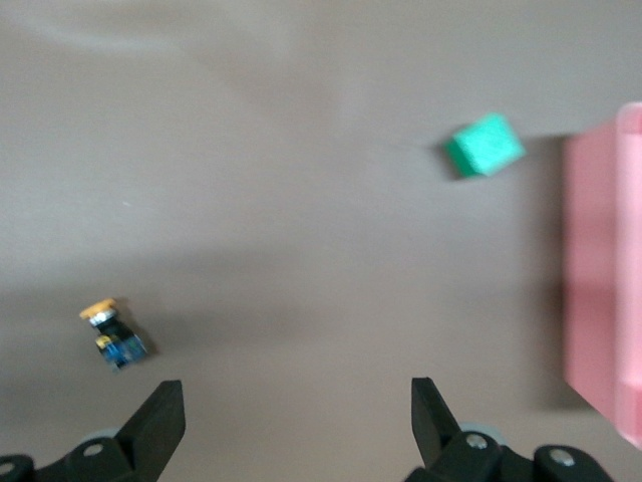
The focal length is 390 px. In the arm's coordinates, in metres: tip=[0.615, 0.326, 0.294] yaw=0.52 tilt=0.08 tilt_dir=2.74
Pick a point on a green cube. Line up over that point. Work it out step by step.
Green cube: pixel (485, 146)
Spot straight below the gripper: (323, 280)
Gap right in the picture ≈ 0.168 m
Gap up in the picture ≈ 0.144 m
Picture right, in the arm's axes = (cos(yaw), sin(yaw)) = (cos(0.52), sin(0.52)) = (0.868, 0.497)
Picture up, in the arm's axes = (-sin(yaw), cos(yaw)) = (-0.497, 0.868)
Move = gap right · picture right + gap up · picture up = 0.168 · (0.868, 0.497) + 0.144 · (-0.497, 0.868) = (0.074, 0.208) m
Target = tip + move = (0.615, 0.326) + (0.074, 0.208) = (0.689, 0.534) m
Length of the move = √(0.074² + 0.208²) = 0.221 m
Lined up before the move (within 0.02 m)? 0.221 ≥ 0.02, so no
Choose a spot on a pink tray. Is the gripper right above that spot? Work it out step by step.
Pink tray: pixel (603, 165)
Spot straight below the gripper: (323, 280)
Gap right in the picture ≈ 0.280 m
Gap up in the picture ≈ 0.122 m
Picture right, in the arm's axes = (cos(yaw), sin(yaw)) = (cos(0.52), sin(0.52)) = (0.868, 0.497)
Picture up, in the arm's axes = (-sin(yaw), cos(yaw)) = (-0.497, 0.868)
Move = gap right · picture right + gap up · picture up = 0.280 · (0.868, 0.497) + 0.122 · (-0.497, 0.868) = (0.182, 0.245) m
Target = tip + move = (0.615, 0.326) + (0.182, 0.245) = (0.797, 0.571) m
Length of the move = √(0.182² + 0.245²) = 0.305 m
Lined up (within 0.02 m)? 0.305 ≥ 0.02, so no
